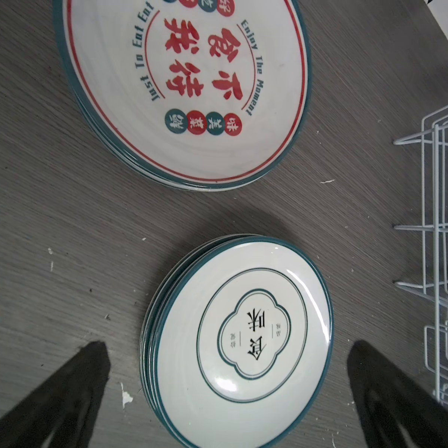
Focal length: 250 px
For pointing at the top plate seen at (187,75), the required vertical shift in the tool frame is up.
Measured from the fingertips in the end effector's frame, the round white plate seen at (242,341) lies 1.7 cm right, 10.0 cm down and 8.5 cm forward.
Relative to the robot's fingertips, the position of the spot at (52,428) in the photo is lower.
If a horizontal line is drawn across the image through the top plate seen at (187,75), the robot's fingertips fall below it.
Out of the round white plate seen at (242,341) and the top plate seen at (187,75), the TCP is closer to the round white plate.
